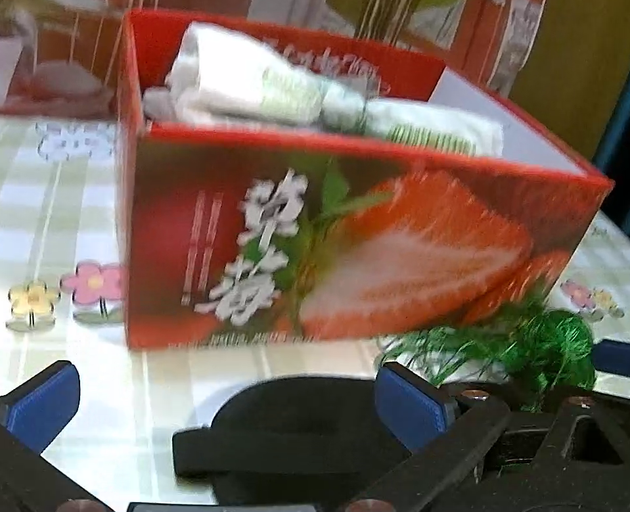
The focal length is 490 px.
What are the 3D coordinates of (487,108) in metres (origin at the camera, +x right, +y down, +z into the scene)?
(0.148, -0.121, 0.383)

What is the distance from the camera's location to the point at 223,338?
24.8 cm

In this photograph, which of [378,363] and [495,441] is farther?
[378,363]

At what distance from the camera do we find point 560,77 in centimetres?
65.6

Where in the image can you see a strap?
(278, 452)

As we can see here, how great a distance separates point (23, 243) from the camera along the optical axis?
0.27 metres

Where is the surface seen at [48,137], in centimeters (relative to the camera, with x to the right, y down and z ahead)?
(-23.2, -10.6, 37.9)

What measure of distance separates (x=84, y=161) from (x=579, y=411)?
37.8 centimetres

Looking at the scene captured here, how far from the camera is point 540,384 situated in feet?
0.90

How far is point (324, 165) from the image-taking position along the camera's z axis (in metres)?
0.20

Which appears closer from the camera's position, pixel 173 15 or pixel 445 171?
pixel 445 171

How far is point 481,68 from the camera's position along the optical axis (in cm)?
60.2

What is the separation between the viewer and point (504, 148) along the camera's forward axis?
0.36 metres

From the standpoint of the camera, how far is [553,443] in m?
0.08

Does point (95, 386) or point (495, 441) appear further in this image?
point (95, 386)

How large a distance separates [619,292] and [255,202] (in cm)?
41.7

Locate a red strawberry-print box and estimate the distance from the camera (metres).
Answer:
(366, 240), 0.234 metres

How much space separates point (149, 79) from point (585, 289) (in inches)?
16.76

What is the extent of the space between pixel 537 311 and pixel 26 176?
0.39m
